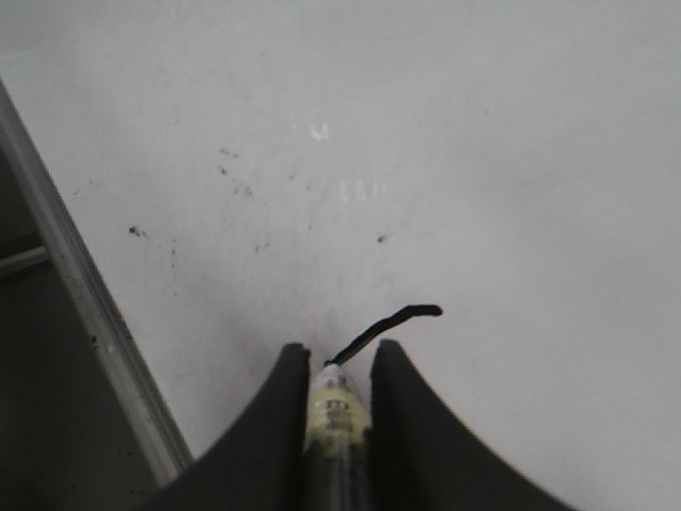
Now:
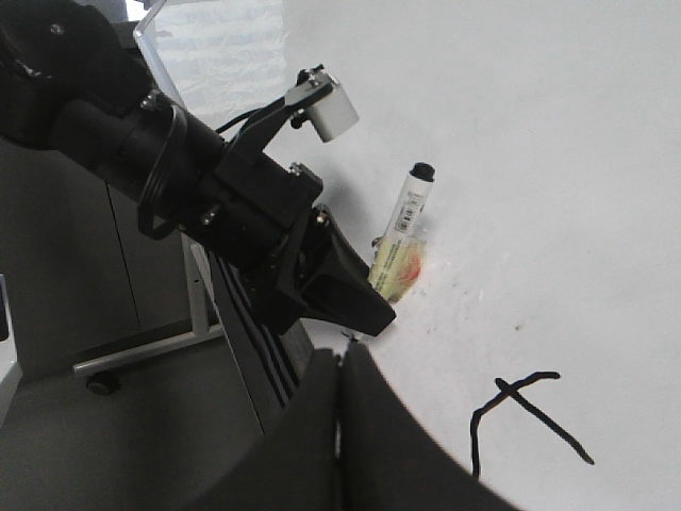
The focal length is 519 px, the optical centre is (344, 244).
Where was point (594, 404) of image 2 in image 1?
[490, 352]
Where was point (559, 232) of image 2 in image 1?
[443, 82]
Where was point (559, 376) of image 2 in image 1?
[440, 311]
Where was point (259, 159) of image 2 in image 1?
moved
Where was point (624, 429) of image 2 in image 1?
[533, 391]
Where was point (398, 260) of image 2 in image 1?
moved
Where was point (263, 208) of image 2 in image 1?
moved
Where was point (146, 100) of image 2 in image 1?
moved
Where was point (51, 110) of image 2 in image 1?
moved
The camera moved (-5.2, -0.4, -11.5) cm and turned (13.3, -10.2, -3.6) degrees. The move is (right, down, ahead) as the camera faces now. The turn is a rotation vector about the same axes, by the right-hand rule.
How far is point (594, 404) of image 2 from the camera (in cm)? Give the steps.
In image 1: (490, 352)
Lens distortion: small
With the camera's turn undone = (490, 352) rotated by (-13.3, 10.2, 3.6) degrees = (602, 514)
Parallax in y = 514 − 404 = 110 px
Pixels from centre = 514 − 244 = 270 px
Depth = (focal length × move down − pixels from centre × move ahead) ÷ parallax = (519 × (-0.4) − 270 × (-11.5)) ÷ 110 = (-207.6 − (-3105)) ÷ 110 = 2897.4 ÷ 110 = 26.3 cm
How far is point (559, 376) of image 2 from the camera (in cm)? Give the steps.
In image 1: (440, 311)
Lens distortion: small
With the camera's turn undone = (440, 311) rotated by (-13.3, 10.2, 3.6) degrees = (541, 457)
Parallax in y = 457 − 376 = 81 px
Pixels from centre = 457 − 244 = 213 px
Depth = (focal length × move down − pixels from centre × move ahead) ÷ parallax = (519 × (-0.4) − 213 × (-11.5)) ÷ 81 = (-207.6 − (-2449.5)) ÷ 81 = 2241.9 ÷ 81 = 27.7 cm
